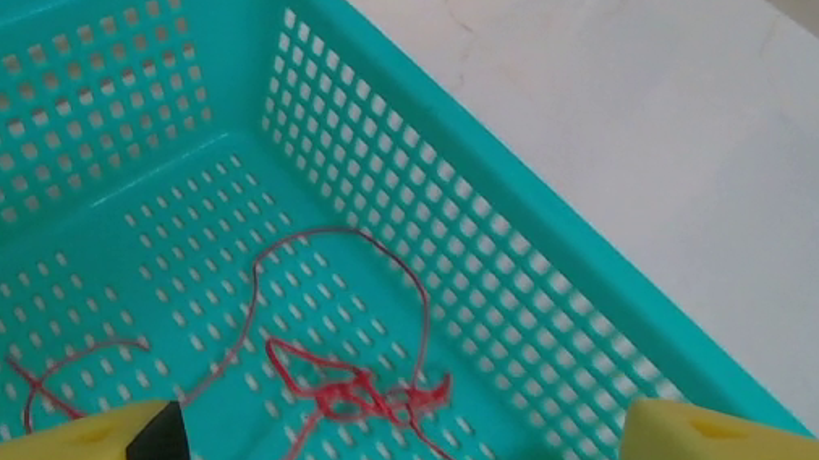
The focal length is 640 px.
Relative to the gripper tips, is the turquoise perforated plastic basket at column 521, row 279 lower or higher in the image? higher
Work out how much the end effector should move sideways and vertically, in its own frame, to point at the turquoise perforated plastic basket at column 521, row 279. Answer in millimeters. 49 millimeters to the right / 69 millimeters down
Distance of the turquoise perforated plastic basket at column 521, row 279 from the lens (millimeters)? 256 millimeters
